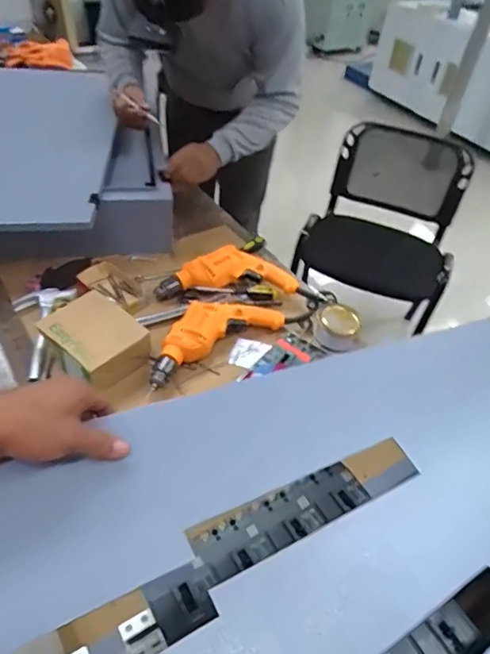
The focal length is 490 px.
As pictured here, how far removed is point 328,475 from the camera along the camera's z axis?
0.66 meters

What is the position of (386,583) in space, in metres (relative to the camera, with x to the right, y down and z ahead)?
(0.136, 0.247, 0.474)

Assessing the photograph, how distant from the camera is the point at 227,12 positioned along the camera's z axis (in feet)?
3.80

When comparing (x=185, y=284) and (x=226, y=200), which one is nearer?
(x=185, y=284)

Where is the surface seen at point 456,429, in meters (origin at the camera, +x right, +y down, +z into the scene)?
(0.329, 0.160, 0.765)

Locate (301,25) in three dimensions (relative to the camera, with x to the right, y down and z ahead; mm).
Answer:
(141, -749, 1225)

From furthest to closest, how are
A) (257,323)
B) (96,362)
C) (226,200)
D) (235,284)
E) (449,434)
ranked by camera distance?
(226,200) → (235,284) → (257,323) → (96,362) → (449,434)

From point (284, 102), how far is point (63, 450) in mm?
1104

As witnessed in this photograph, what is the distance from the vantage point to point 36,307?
1.06m

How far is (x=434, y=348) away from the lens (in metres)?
0.84

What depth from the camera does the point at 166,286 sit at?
1.11m

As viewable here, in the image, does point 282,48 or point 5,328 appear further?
point 282,48

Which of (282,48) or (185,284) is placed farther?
(282,48)

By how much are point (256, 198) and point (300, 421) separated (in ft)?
3.70

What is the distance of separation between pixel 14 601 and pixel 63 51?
6.052 feet

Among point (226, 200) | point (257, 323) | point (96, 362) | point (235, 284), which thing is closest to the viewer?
point (96, 362)

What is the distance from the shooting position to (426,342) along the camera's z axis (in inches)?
33.17

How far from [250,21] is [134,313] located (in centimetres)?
74.3

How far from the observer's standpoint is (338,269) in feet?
6.13

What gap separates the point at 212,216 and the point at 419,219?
0.89 metres

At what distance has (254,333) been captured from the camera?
1.06m

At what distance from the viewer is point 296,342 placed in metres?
1.01

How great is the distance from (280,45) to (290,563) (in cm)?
120.3
